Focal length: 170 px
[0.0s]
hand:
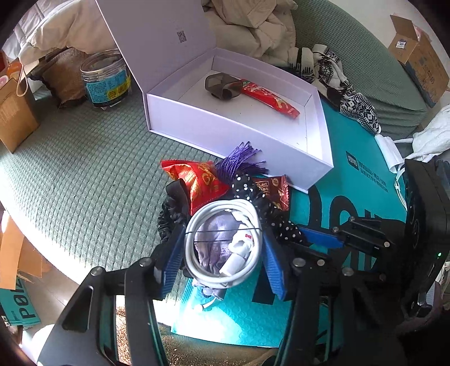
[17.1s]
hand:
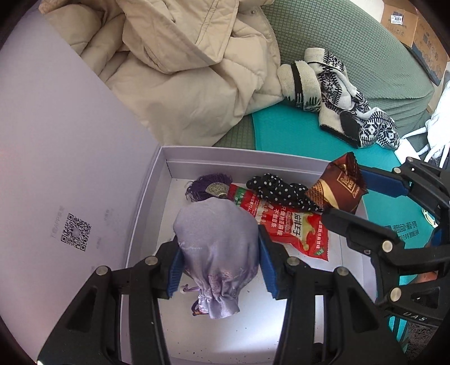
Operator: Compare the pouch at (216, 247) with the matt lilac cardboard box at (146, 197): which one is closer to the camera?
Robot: the pouch
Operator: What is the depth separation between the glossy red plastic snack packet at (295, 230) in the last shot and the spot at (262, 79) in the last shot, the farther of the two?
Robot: 6.8 centimeters
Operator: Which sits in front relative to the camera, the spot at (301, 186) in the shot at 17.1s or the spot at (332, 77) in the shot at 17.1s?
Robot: the spot at (301, 186) in the shot at 17.1s
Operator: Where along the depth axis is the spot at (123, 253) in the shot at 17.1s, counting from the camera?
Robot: 12.2 centimeters
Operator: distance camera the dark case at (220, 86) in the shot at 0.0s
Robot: 27.8 centimeters
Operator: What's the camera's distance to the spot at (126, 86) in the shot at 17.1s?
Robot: 15.5 centimeters
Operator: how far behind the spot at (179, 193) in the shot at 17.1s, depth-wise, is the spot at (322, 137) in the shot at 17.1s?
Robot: 9.5 centimeters
